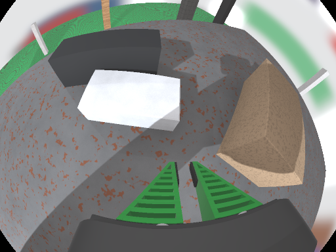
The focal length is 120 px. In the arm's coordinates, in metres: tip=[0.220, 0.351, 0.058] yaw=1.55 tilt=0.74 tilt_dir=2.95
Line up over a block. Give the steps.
Block: pixel (132, 99)
Going straight down, the gripper lands at: (173, 166)
Offset right in the picture ≈ -0.048 m
Offset up in the picture ≈ 0.062 m
Picture right, in the arm's axes = (cos(yaw), sin(yaw)) = (cos(1.55), sin(1.55)) = (0.021, 1.000)
Picture up, in the arm's axes = (-sin(yaw), cos(yaw)) = (-1.000, 0.021)
Move = offset right * picture right + offset up * picture up = -0.048 * (0.021, 1.000) + 0.062 * (-1.000, 0.021) = (-0.063, -0.047) m
Goal = tip + move = (0.220, 0.351) + (-0.063, -0.047) = (0.157, 0.304) m
Length of the move = sqrt((-0.063)^2 + (-0.047)^2) = 0.079 m
Lined up before moving (within 0.02 m)? 0.079 >= 0.02, so no
